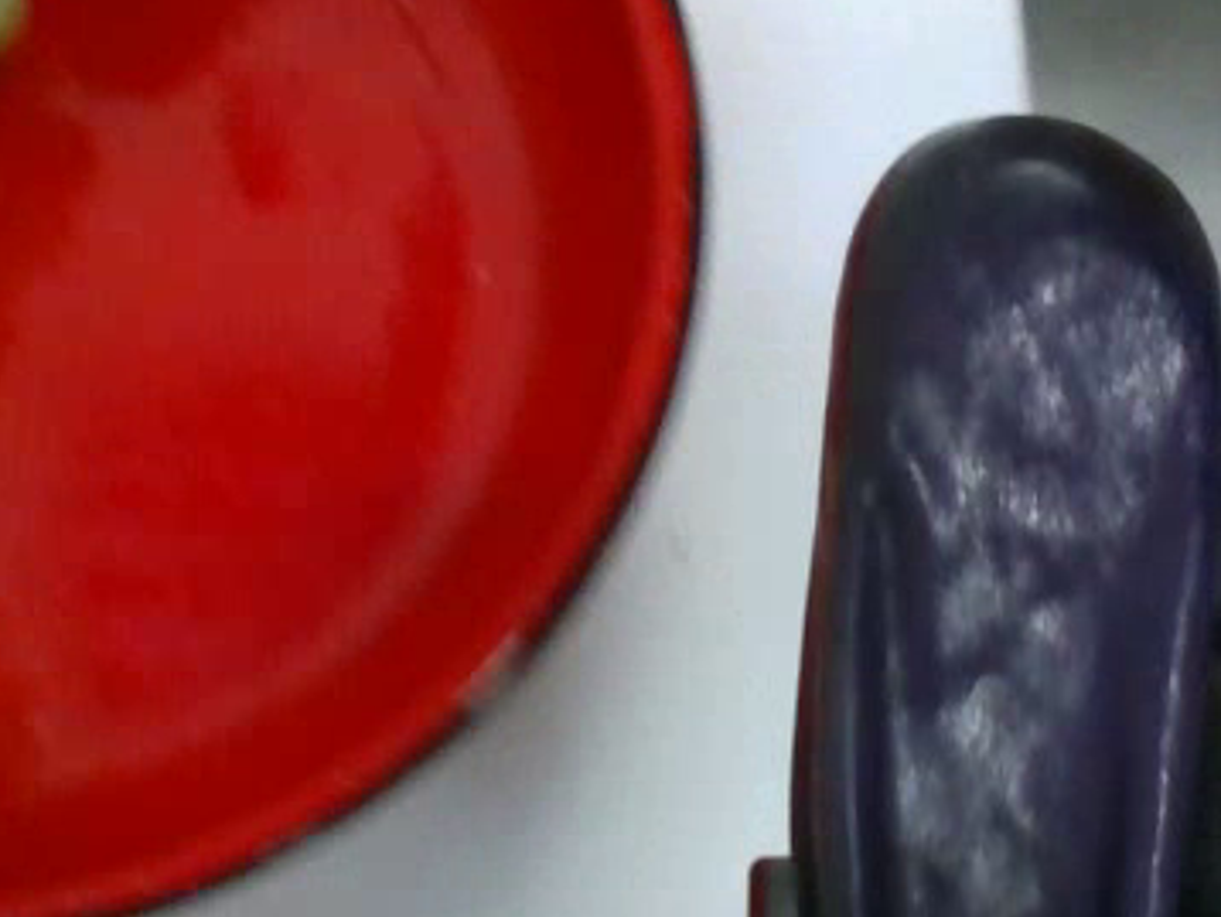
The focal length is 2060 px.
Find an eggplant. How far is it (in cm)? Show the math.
Pixel: (1014, 659)
Edge pixels: (799, 686), (1201, 705)
Apparent size = sqrt((1201 - 799)^2 + (705 - 686)^2) = 402 px
Actual size: about 3.3 cm
Distance = focal length * actual size / apparent size = 2060 * 3.3 / 402 = 16.9 cm
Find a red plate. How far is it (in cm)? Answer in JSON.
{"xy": [298, 352], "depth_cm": 34.6}
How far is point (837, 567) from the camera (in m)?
0.174
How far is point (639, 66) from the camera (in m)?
0.317
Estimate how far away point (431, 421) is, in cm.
34.2
